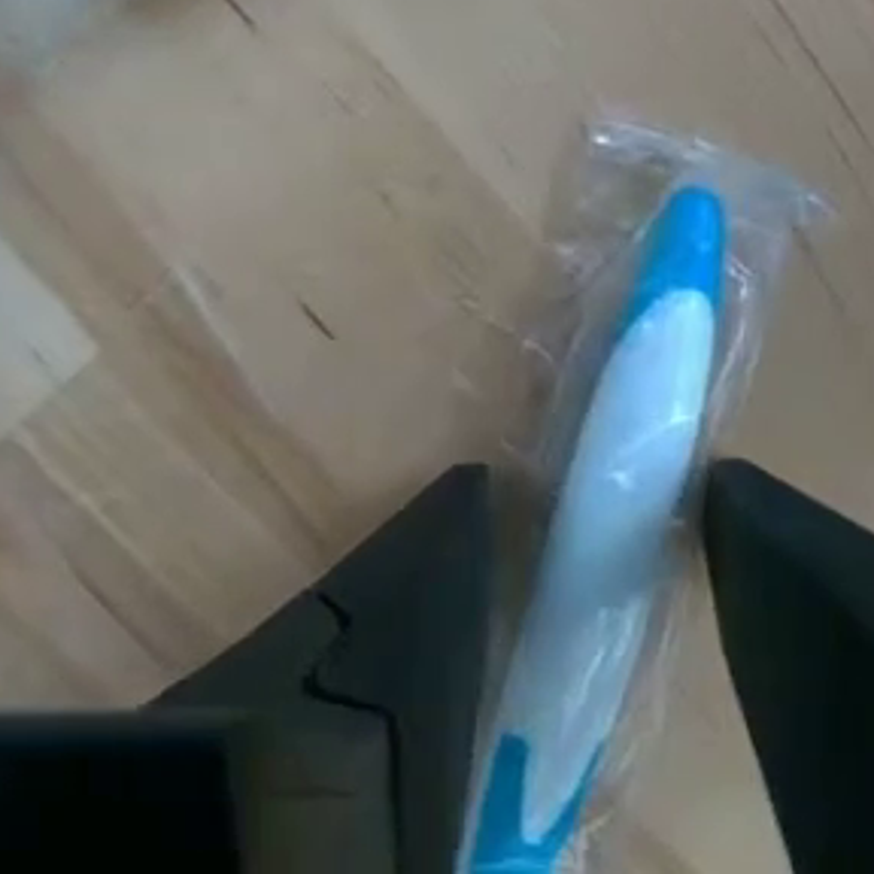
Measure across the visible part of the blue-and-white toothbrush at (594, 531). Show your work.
Actual span ≈ 1.3 cm
Endpoints: (552, 519), (669, 554)
Span in the image = √((669 - 552)² + (554 - 519)²) = 122 px
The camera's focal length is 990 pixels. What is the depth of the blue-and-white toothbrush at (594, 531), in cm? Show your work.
Distance = focal length × actual span / span in the image = 990 × 1.3 / 122 = 10.5 cm
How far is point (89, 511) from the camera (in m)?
0.10
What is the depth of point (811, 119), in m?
0.10
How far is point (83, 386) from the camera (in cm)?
10.3
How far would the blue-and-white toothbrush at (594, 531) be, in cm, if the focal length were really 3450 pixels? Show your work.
Distance = focal length × actual span / span in the image = 3450 × 1.3 / 122 = 36.8 cm
